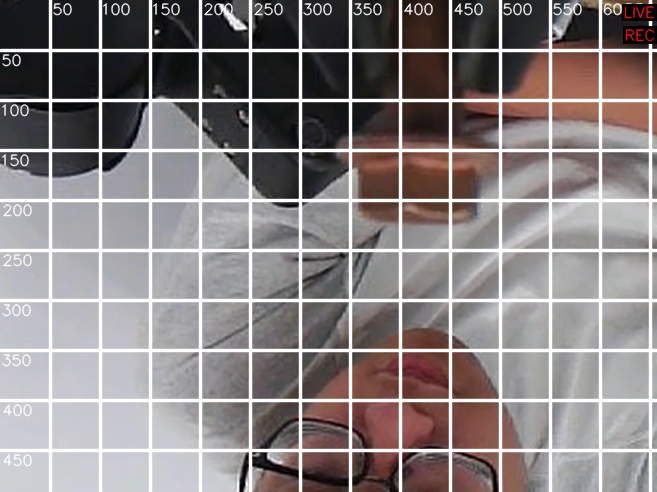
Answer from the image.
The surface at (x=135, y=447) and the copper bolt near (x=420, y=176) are ninety-eight centimetres apart.
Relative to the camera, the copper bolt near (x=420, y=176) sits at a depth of eleven centimetres.
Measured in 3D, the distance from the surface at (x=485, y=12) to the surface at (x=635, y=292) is sixty-one centimetres.
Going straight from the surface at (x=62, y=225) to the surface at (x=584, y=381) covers sixty-one centimetres.
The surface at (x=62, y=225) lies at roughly one hundred four centimetres from the camera.
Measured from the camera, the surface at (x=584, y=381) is sixty-four centimetres away.
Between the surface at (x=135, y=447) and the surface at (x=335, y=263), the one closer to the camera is the surface at (x=335, y=263).
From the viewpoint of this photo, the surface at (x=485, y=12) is nine centimetres away.
